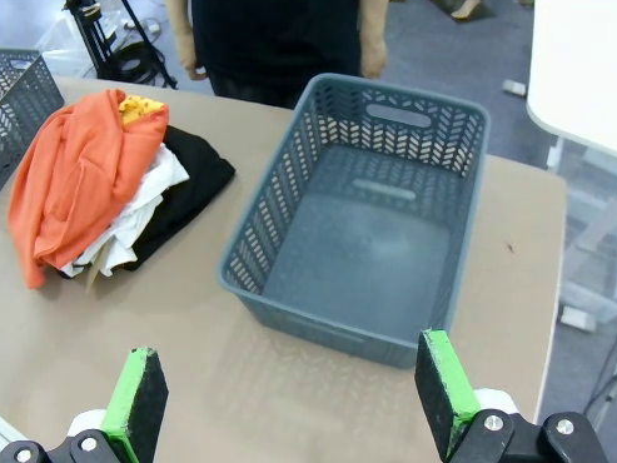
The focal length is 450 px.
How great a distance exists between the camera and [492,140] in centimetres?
173.9

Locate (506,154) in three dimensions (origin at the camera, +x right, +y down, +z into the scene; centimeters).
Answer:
(79.0, -30.8, 169.9)

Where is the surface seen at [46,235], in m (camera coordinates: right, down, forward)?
(-0.326, 0.005, 0.507)

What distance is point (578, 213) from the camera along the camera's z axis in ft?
4.67

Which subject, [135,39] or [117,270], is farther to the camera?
[135,39]

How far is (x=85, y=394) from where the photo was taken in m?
0.50

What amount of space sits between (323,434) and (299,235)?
0.807 feet

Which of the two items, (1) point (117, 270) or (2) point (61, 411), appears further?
(1) point (117, 270)

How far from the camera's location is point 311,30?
74.4 centimetres

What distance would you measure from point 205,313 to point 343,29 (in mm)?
557

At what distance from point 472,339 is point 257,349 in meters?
0.25

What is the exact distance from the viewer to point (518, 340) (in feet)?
1.60

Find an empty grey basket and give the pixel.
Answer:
[285,222]

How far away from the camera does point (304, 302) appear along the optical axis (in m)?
0.54

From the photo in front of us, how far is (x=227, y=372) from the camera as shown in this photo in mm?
504

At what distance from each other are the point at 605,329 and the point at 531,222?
109.0cm

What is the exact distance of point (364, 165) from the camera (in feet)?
2.05

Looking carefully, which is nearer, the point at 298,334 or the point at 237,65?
the point at 298,334

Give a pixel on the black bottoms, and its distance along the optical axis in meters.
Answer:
(195, 178), 0.604 meters
